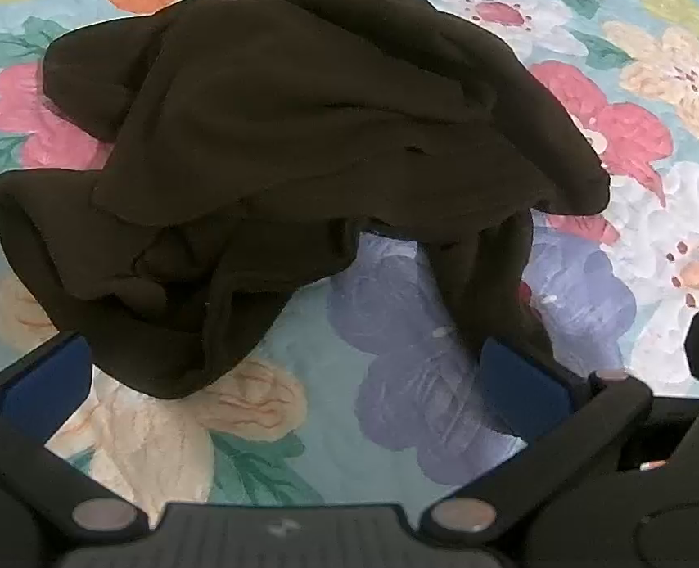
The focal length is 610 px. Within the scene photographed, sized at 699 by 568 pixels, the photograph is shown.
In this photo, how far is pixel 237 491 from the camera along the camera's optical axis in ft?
0.744

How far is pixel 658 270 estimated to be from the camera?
324 mm

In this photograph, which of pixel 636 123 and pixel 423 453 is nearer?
pixel 423 453

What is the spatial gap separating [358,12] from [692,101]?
0.295 meters

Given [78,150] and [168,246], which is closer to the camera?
[168,246]

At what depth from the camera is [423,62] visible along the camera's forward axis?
0.312m

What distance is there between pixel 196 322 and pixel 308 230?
0.063 m

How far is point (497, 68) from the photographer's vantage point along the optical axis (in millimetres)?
305

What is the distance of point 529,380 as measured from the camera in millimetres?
123

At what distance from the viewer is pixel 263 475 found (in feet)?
0.772

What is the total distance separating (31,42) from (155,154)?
0.184 metres

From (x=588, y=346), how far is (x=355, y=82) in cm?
17.8

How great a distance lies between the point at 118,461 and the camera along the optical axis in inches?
8.82

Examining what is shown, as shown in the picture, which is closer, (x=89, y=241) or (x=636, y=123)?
(x=89, y=241)

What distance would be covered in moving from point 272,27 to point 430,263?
0.483 feet

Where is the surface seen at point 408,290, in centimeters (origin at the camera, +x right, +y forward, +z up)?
(2.9, 29.8, -0.4)

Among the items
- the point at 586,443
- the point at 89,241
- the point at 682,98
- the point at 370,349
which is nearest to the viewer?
the point at 586,443

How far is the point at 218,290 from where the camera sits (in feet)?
0.843

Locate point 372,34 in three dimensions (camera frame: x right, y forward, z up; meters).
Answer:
(0.014, 0.311, 0.133)

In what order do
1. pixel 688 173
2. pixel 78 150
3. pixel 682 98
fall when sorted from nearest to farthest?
pixel 78 150
pixel 688 173
pixel 682 98

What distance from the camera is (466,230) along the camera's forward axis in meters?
0.298

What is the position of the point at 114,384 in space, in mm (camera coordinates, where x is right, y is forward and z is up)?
(-96, 239, -44)

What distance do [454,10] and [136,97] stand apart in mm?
268
